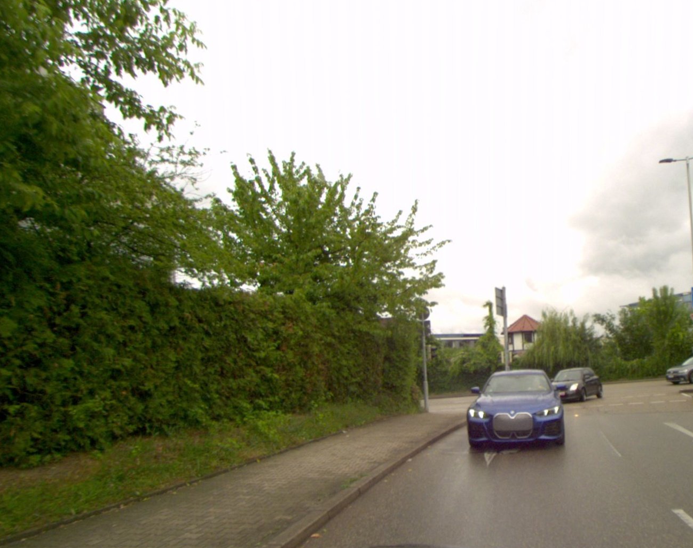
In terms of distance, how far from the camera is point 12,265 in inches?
256

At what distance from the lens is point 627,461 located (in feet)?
22.0

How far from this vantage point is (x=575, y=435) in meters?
9.72

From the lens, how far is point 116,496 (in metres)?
6.24

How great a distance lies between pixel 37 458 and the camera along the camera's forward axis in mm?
6168

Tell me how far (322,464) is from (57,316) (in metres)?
4.09

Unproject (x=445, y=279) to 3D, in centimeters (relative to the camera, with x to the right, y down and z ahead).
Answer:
(328, 12, 1582)

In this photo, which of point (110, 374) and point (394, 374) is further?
point (394, 374)

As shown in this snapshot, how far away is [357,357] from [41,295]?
822cm

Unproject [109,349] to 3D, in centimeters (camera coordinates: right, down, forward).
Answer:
(-286, 103, 715)

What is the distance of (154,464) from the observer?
7.26 meters

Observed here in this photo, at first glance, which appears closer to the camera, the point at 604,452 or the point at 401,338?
the point at 604,452

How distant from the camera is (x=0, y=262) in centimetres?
649

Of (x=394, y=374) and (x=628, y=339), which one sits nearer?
(x=394, y=374)

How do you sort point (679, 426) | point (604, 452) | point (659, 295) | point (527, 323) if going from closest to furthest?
1. point (604, 452)
2. point (679, 426)
3. point (659, 295)
4. point (527, 323)

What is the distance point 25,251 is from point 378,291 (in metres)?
10.6

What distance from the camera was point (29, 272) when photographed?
6520 millimetres

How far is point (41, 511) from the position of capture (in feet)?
18.4

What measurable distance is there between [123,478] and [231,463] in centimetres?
165

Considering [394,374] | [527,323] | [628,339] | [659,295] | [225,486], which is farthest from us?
[527,323]

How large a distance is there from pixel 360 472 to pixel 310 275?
958 cm

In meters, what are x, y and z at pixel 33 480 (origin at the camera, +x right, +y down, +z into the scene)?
(-3.33, 2.34, 6.17)

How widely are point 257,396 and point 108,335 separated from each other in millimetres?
3512
